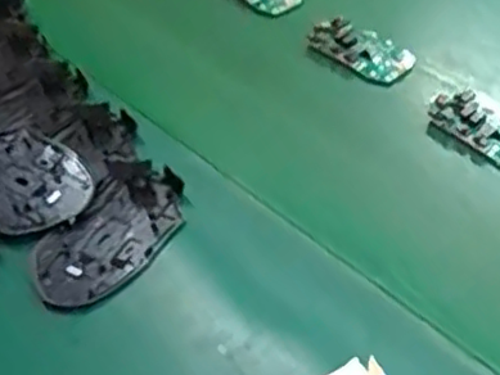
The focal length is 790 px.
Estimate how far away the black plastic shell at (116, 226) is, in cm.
52.1
